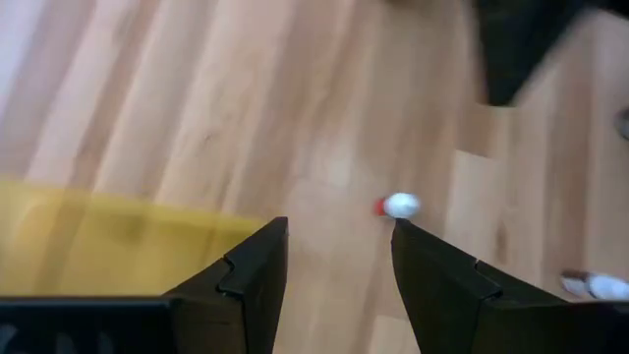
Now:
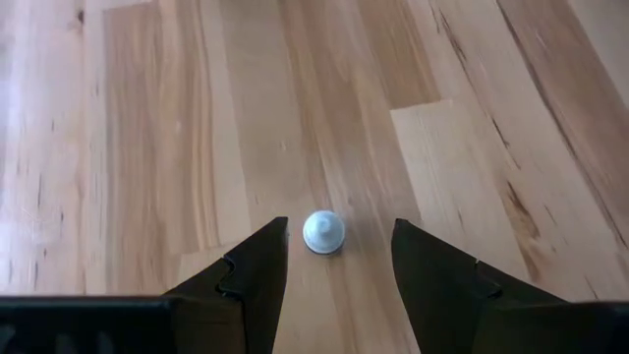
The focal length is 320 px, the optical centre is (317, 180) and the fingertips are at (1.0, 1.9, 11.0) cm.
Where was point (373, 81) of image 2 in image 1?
[455, 127]
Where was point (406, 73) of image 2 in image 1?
[476, 130]
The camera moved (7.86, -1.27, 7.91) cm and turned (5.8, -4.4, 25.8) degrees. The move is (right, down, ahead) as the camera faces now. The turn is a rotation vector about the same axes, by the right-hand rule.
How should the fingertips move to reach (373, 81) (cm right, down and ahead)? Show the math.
In image 1: (455, 127)
Lens distortion: small
Without the rotation = (455, 127) rotated by (-5.8, 4.4, -25.8) degrees = (450, 97)
Disparity in x = 450 - 373 = 77 px
Pixels from centre = 450 - 317 = 133 px
Depth = (focal length * move right - pixels from centre * move ahead) / disparity = (320 * 7.86 - 133 * 7.91) / 77 = (2515.2 - 1052.03) / 77 = 1463.17 / 77 = 19.0 cm
Right of the camera = (x - centre x) * depth / focal length = (373 - 317) * 19.0 / 320 = 3.3 cm
Down from the camera = (y - centre y) * depth / focal length = (81 - 180) * 19.0 / 320 = -5.9 cm
Offset = (right, down, depth) - fingertips = (3.3, -5.9, 19.0) - (1.0, 1.9, 11.0) = (2.3, -7.8, 8.0) cm
Is that point where the fingertips would close? no
